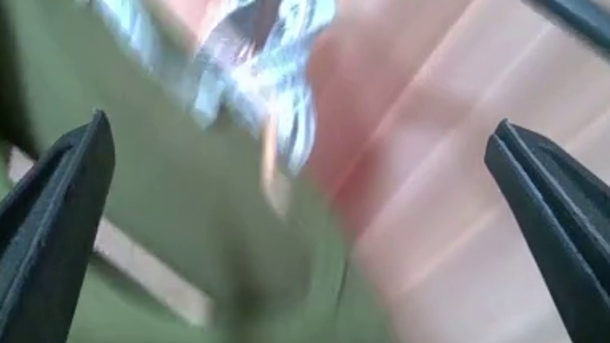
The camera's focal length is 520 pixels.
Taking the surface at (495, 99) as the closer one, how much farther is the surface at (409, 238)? Approx. 15.1 centimeters
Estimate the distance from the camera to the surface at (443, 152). Approx. 62.8 centimeters
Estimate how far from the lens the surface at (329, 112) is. Approx. 69.1 centimeters
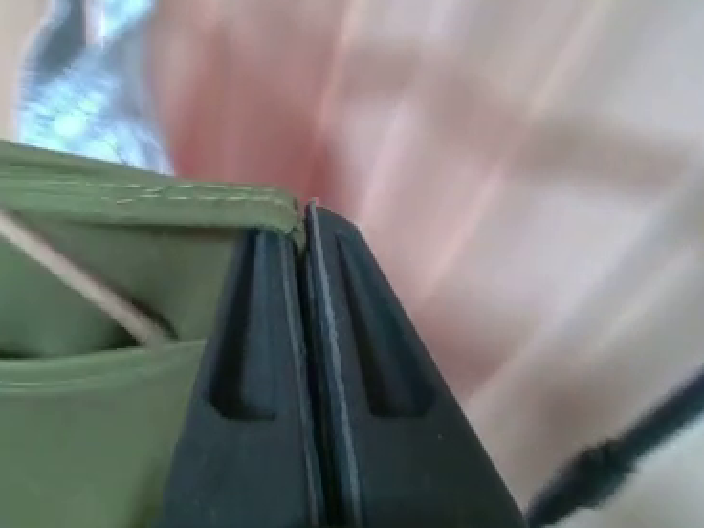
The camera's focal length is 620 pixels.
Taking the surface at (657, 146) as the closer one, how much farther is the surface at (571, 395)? Approx. 24.3 centimeters
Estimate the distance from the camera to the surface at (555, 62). Approx. 48.0 centimeters
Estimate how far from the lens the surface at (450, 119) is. Approx. 53.7 centimeters
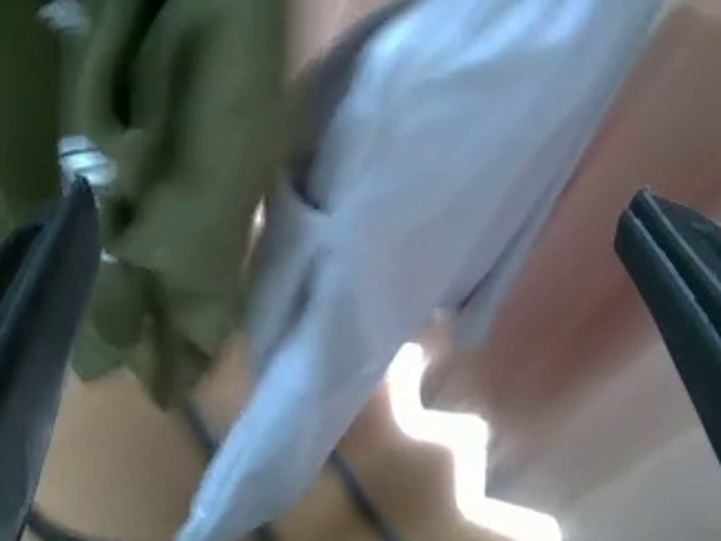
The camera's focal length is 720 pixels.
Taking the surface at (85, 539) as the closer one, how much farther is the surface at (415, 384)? Approx. 23.4 centimeters
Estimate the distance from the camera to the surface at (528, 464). Approx. 104.0 centimeters
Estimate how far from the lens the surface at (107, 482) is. Approx. 100.3 centimeters
